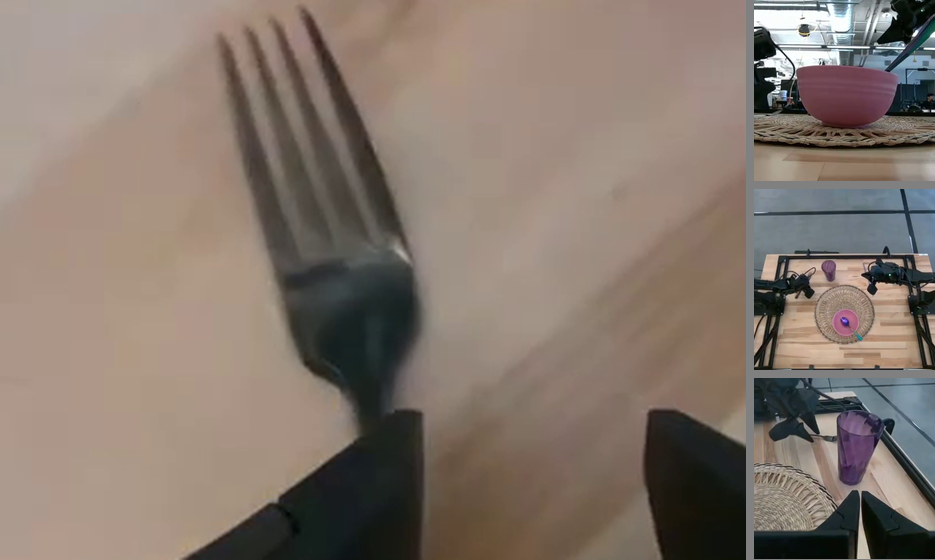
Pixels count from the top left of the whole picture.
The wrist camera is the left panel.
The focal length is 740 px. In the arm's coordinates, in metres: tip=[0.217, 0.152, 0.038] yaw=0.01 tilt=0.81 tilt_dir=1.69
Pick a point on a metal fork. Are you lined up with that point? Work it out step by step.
Metal fork: pixel (321, 202)
Going straight down, the gripper lands at: (544, 480)
Gap right in the image ≈ -0.041 m
Gap up in the image ≈ 0.054 m
Image right, in the arm's axes = (cos(yaw), sin(yaw)) = (cos(0.01), sin(0.01)) = (1.000, 0.010)
Image up, in the arm's axes = (-sin(yaw), cos(yaw)) = (-0.010, 1.000)
Move = gap right × image right + gap up × image up = -0.041 × (1.000, 0.010) + 0.054 × (-0.010, 1.000) = (-0.042, 0.054) m
New position = tip + move = (0.217, 0.152) + (-0.042, 0.054) = (0.175, 0.206) m
Distance to move = √((-0.042)² + 0.054²) = 0.068 m
Lined up (within 0.02 m)? 0.068 ≥ 0.02, so no
